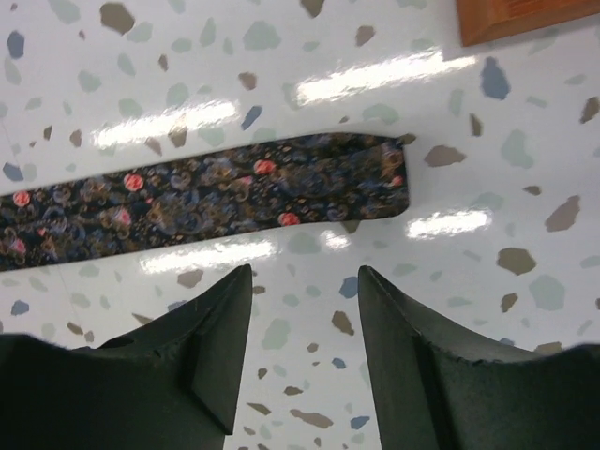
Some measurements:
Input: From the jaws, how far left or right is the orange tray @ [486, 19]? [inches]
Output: Right by 2.8 in.
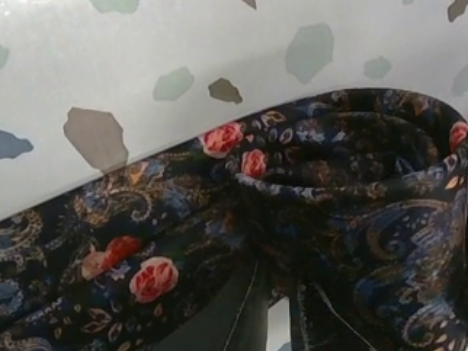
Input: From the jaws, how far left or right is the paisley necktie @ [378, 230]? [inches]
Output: Right by 0.9 in.
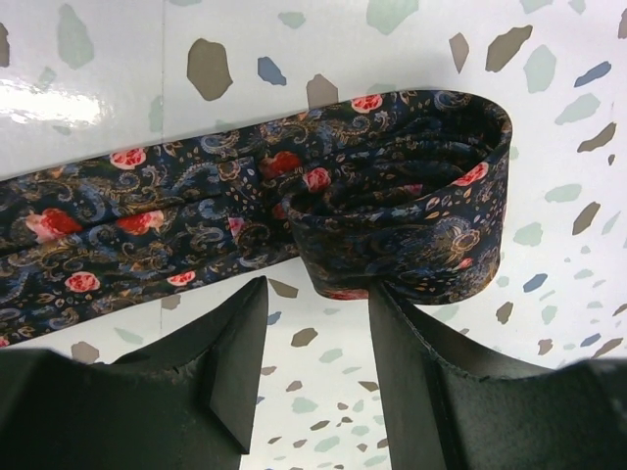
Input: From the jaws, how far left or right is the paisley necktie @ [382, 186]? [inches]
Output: Right by 1.0 in.
